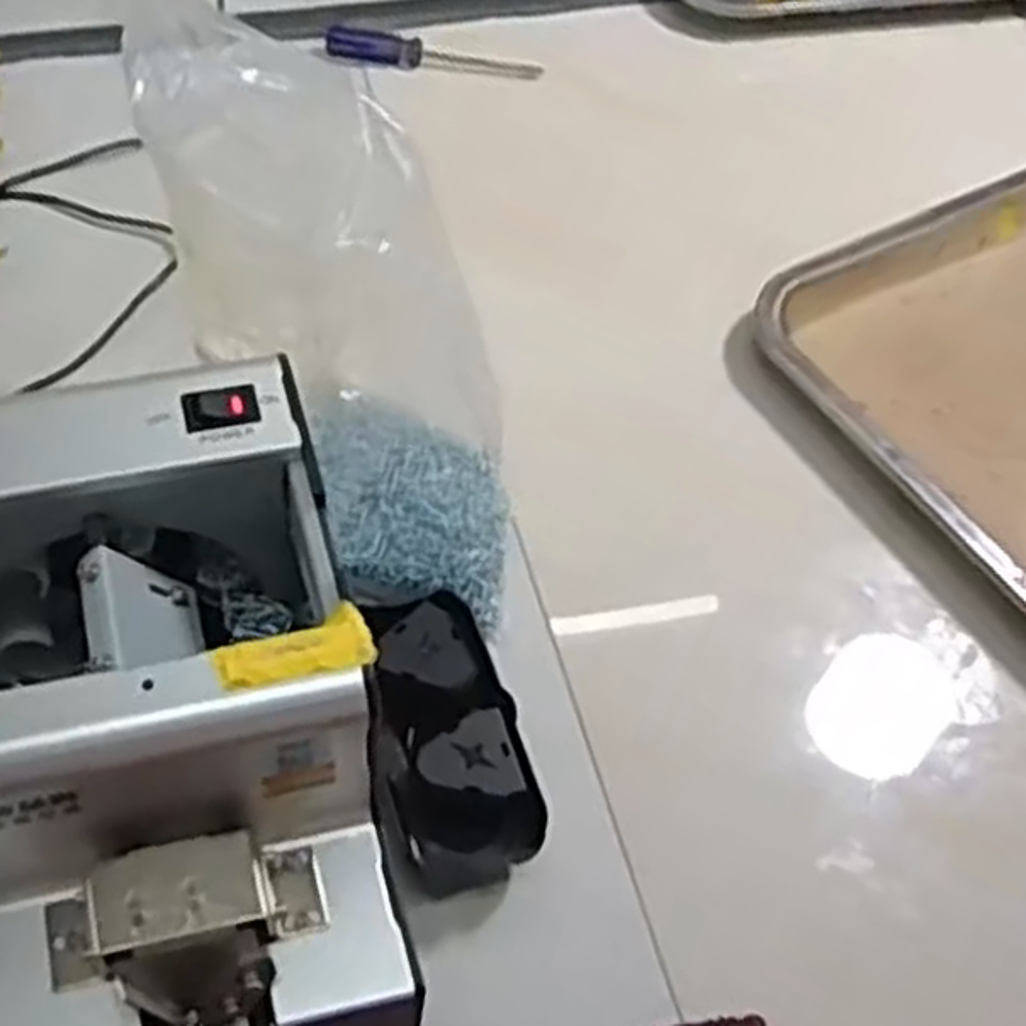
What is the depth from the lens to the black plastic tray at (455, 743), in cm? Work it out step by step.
Edges: (403, 603), (489, 885)
Real size parallel to the image plane ≈ 10.7 cm
Size in pixels = sqrt((489 - 403)^2 + (885 - 603)^2) = 295 px
Focal length ≈ 1200 px
Depth = focal length * real size / size in pixels = 1200 * 10.7 / 295 = 43.5 cm
